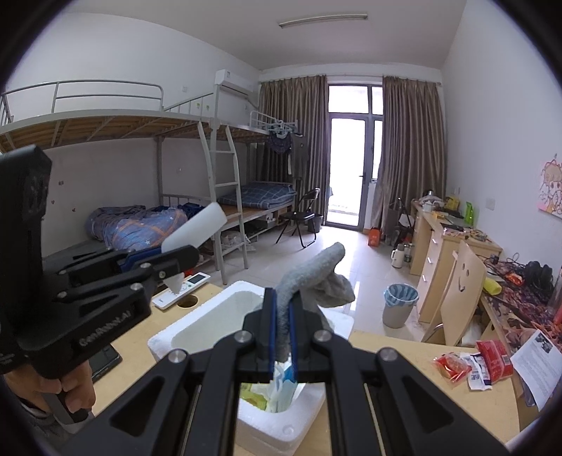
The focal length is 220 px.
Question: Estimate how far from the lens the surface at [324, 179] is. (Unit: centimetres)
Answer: Approx. 349.2 cm

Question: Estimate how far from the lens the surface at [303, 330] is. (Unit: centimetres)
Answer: Approx. 8.4 cm

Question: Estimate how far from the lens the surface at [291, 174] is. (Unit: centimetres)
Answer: Approx. 328.9 cm

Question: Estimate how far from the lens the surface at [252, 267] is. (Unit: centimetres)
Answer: Approx. 225.3 cm

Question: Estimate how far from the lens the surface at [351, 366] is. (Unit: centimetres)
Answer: Approx. 6.1 cm

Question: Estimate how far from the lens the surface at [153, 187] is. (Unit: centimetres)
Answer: Approx. 223.1 cm

